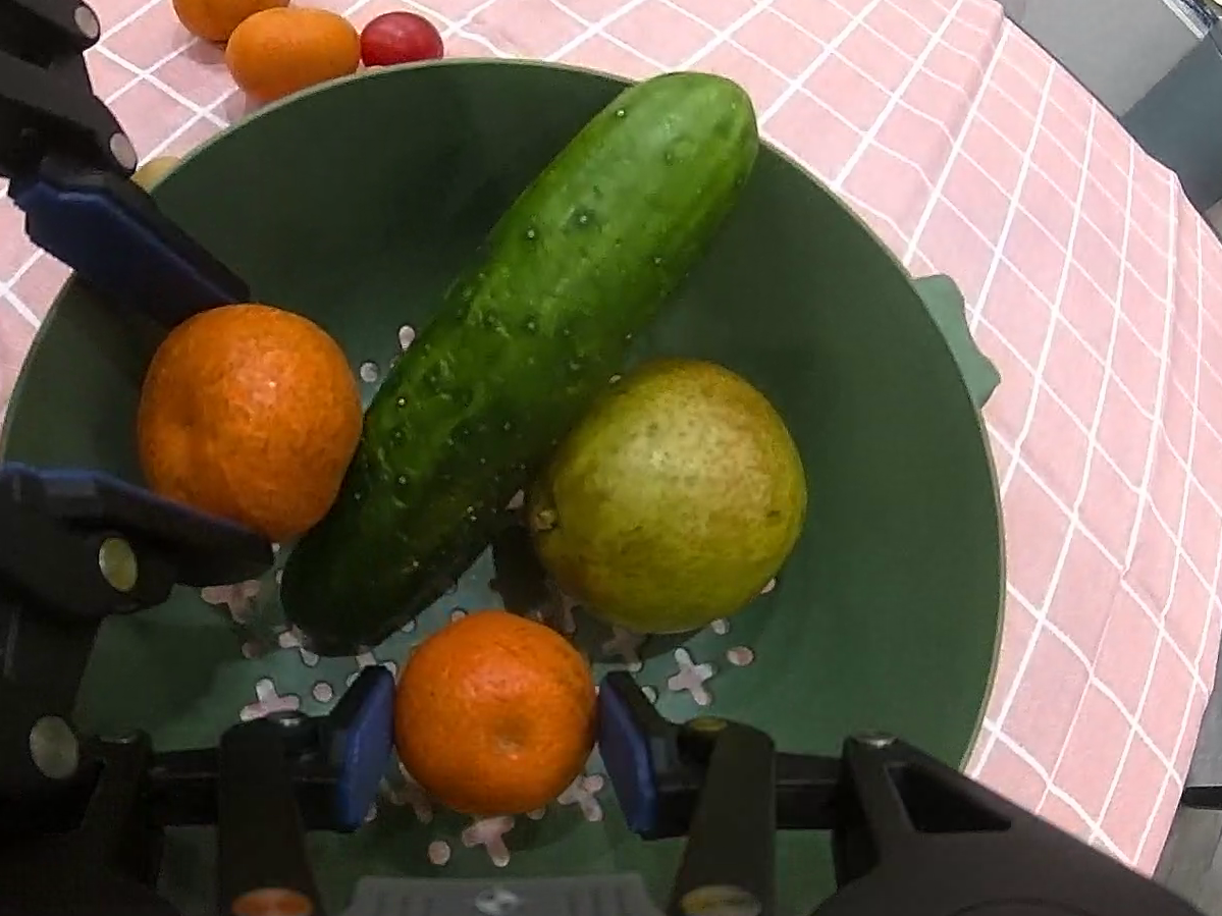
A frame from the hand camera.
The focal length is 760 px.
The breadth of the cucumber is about three centimetres.
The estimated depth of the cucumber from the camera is fourteen centimetres.
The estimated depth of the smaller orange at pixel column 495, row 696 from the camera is thirteen centimetres.
